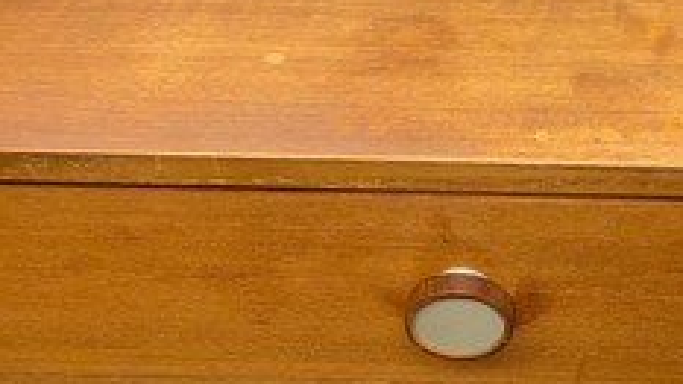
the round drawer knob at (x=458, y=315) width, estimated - 5.2 cm.
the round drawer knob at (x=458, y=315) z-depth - 79.0 cm.
